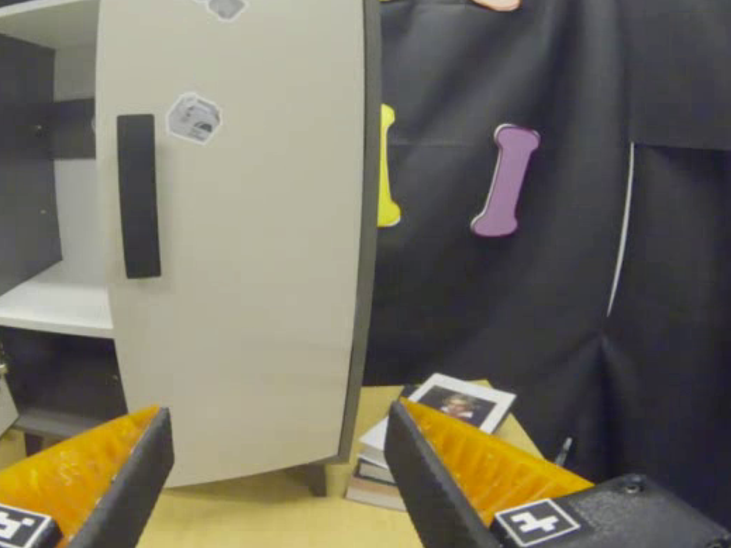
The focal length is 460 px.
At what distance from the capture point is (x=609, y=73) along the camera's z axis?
93.6 cm

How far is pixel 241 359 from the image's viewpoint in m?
0.44

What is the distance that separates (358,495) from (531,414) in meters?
0.80

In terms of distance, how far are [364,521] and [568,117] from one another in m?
1.05

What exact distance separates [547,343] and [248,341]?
963mm

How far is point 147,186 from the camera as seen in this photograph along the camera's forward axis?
334 mm

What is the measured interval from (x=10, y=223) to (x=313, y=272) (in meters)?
0.42

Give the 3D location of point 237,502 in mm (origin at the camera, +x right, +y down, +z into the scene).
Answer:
(-173, 406, 595)

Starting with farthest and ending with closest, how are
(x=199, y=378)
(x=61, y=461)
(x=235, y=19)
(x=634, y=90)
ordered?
(x=634, y=90), (x=199, y=378), (x=235, y=19), (x=61, y=461)

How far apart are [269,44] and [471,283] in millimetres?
858

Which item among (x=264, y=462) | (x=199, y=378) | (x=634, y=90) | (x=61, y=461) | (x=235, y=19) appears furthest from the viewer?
(x=634, y=90)

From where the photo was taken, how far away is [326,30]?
14.43 inches

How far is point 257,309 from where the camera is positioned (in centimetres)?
43.2

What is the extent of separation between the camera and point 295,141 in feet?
1.29

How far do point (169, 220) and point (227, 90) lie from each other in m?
0.14

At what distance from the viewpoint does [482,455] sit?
0.11 metres

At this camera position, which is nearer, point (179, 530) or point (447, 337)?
point (179, 530)

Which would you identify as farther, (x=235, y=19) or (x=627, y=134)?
(x=627, y=134)

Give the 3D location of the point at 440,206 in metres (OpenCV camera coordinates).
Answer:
(0.176, -0.172, 1.024)

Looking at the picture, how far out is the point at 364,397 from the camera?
93.2cm

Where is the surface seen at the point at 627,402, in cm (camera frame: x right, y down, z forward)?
(72.5, 39.5, 102.0)

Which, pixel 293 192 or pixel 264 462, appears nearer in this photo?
pixel 293 192

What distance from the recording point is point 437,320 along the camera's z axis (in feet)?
3.67
